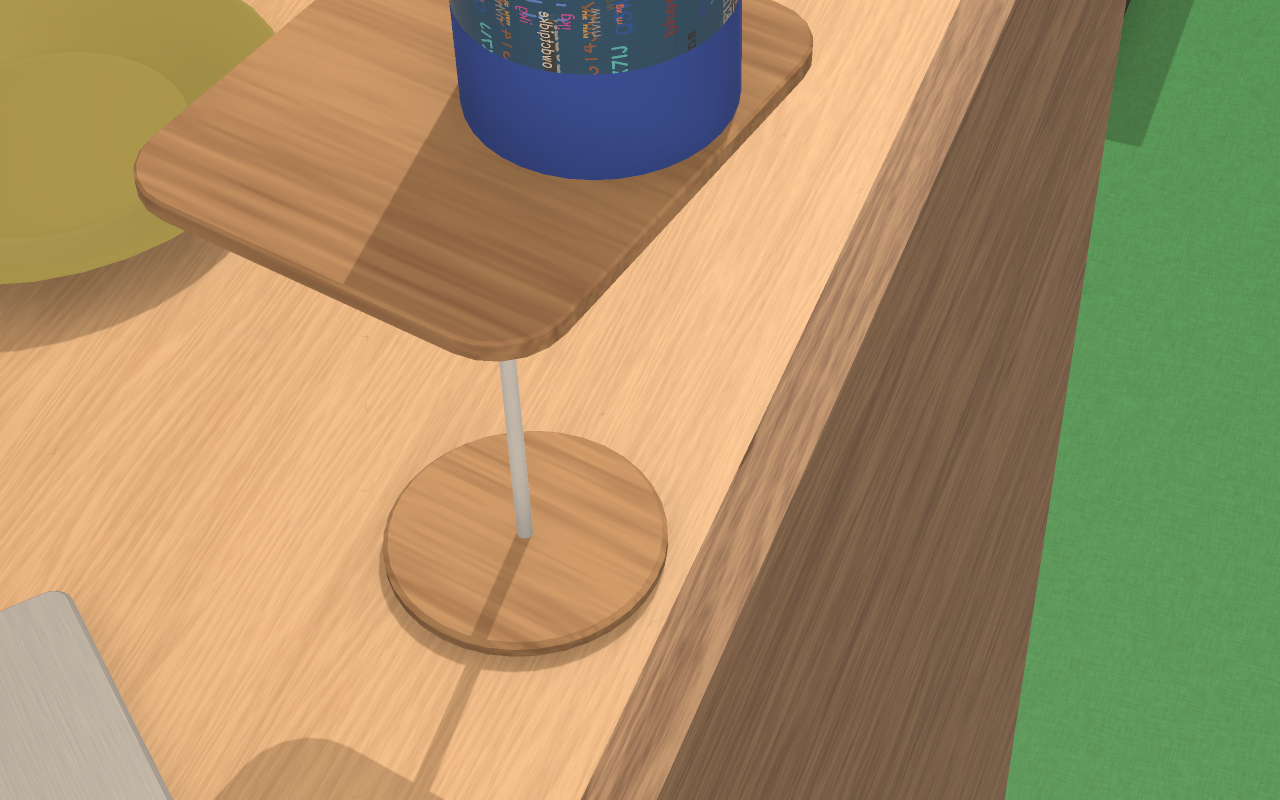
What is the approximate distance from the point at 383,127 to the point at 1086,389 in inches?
60.45

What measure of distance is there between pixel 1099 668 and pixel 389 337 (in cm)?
112.7

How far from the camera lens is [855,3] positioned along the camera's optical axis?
110.2 centimetres

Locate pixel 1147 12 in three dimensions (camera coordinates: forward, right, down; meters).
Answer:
(2.551, 0.562, -0.429)

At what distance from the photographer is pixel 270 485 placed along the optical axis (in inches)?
35.47

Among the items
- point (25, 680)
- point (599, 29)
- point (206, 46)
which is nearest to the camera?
point (599, 29)

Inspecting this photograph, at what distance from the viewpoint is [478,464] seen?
89.5 centimetres

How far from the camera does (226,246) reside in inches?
26.87

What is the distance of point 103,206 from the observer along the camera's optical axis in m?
1.01

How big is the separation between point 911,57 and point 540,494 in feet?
1.04

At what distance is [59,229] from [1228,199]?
1587 mm

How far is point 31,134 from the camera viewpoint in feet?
3.43

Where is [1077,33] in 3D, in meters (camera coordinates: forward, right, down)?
(1.087, 0.206, -0.173)

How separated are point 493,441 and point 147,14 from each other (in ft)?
1.07

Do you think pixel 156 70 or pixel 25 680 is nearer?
pixel 25 680

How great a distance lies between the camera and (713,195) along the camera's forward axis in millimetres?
1010

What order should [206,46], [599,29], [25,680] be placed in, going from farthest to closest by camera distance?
[206,46], [25,680], [599,29]

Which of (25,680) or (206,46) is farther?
(206,46)

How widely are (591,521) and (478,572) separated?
0.158 feet

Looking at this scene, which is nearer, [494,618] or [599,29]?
[599,29]

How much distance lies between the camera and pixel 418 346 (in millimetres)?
951

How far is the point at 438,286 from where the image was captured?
66.0cm

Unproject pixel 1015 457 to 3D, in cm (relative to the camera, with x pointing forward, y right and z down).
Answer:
(128.1, 20.9, 3.2)
